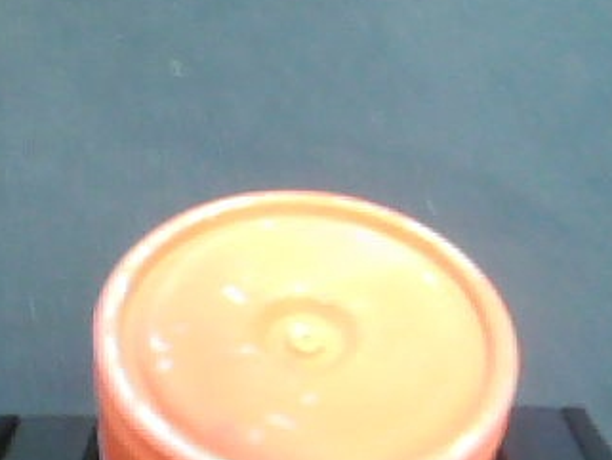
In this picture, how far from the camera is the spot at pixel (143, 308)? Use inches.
Approximately 4.0 inches

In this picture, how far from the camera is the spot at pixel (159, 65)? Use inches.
Approximately 22.2 inches

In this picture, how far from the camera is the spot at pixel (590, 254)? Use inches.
Approximately 19.2 inches

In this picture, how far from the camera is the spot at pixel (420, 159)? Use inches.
Approximately 20.7 inches

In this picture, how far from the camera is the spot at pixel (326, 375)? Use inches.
Approximately 3.8 inches

